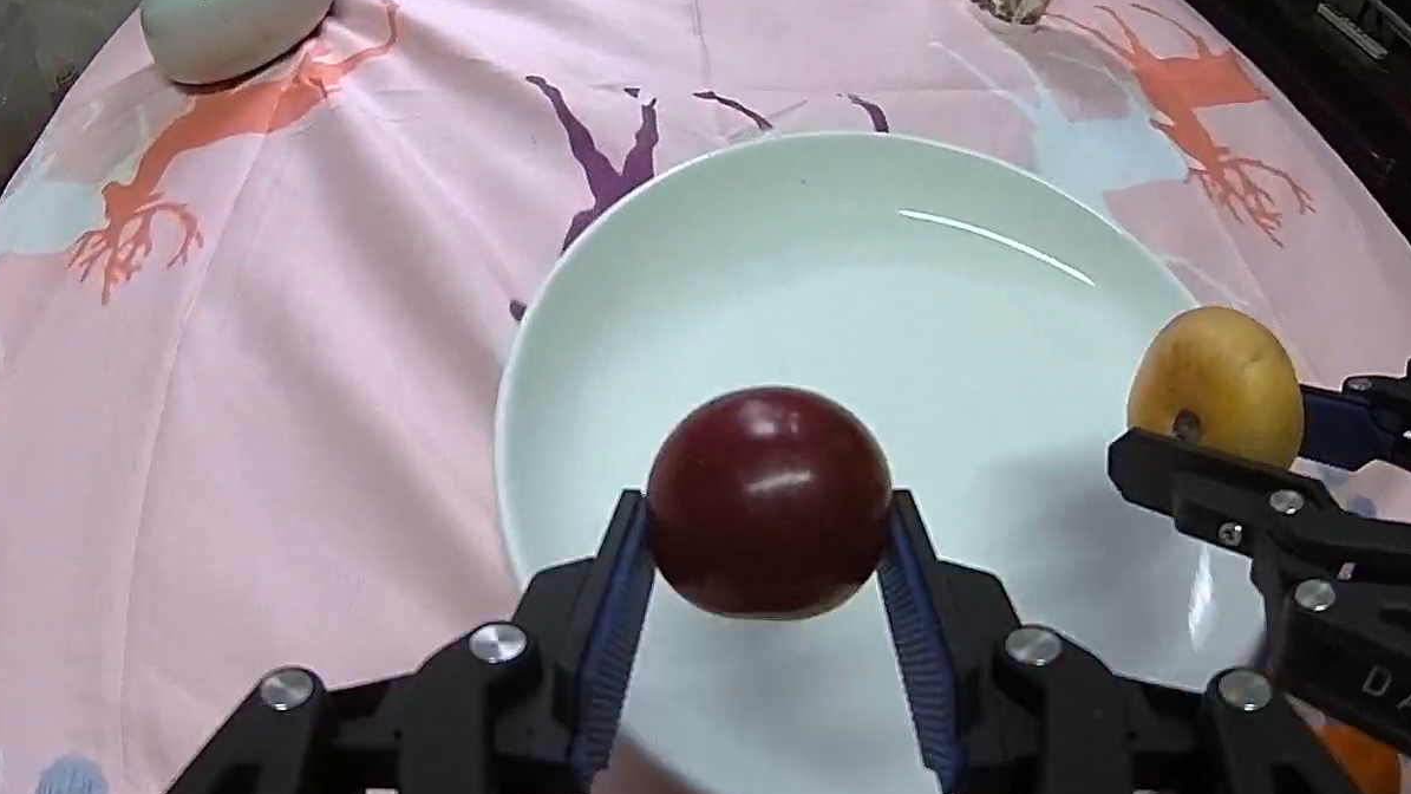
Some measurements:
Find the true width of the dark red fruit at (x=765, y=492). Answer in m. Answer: 0.039
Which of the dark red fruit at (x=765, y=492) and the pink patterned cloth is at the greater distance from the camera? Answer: pink patterned cloth
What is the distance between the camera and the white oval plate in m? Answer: 0.275
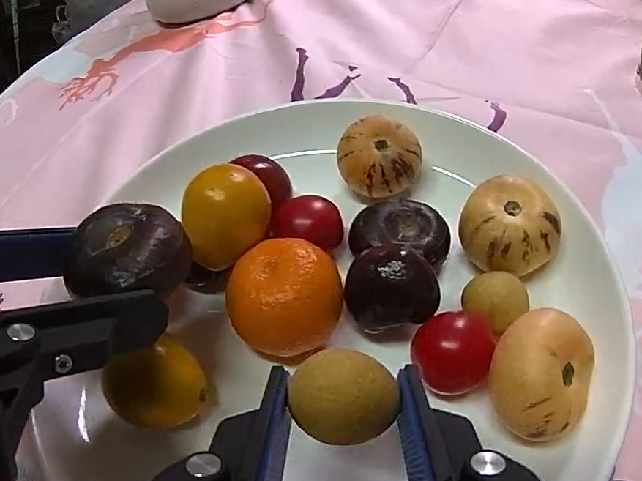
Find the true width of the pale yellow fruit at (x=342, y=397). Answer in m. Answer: 0.028
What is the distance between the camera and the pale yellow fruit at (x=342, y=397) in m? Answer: 0.106
